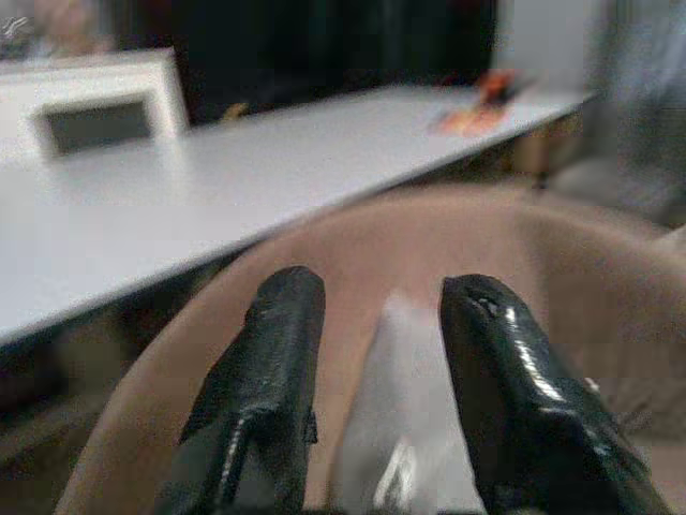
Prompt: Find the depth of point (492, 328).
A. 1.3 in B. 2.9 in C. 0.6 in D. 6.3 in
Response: B.

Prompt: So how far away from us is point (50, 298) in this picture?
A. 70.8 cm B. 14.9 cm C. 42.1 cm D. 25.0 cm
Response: C.

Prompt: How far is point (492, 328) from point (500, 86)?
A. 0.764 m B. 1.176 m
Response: B.

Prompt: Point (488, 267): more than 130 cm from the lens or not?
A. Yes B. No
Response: B.

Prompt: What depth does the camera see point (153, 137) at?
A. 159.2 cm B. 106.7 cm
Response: B.

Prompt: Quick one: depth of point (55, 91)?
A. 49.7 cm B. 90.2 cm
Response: B.

